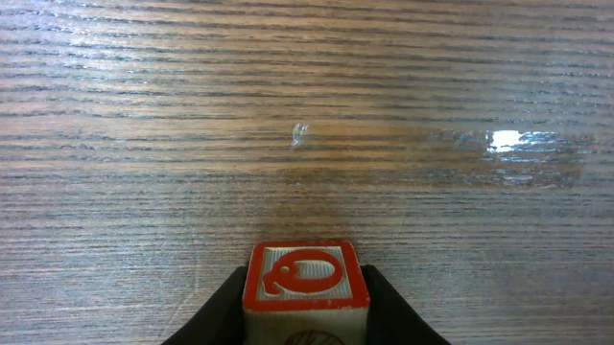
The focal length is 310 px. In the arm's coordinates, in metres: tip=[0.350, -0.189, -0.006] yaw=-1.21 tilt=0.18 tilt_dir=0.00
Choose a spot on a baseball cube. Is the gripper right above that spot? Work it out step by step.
Baseball cube: at (305, 293)
Spot straight below the gripper: (304, 272)
Error right in the picture: about -0.001 m
Error up in the picture: about 0.012 m (as if seen from straight overhead; perspective puts the point's pixel below the landing spot)
Picture right, in the arm's axes = (cos(yaw), sin(yaw)) = (cos(-1.21), sin(-1.21)) = (0.353, -0.936)
Picture up, in the arm's axes = (-sin(yaw), cos(yaw)) = (0.936, 0.353)
Move = error right * picture right + error up * picture up = -0.001 * (0.353, -0.936) + 0.012 * (0.936, 0.353) = (0.011, 0.005) m
New position = tip + move = (0.350, -0.189) + (0.011, 0.005) = (0.361, -0.184) m
Distance to move = sqrt(0.011^2 + 0.005^2) = 0.012 m
Lined up (within 0.02 m)? 0.012 < 0.02, so yes
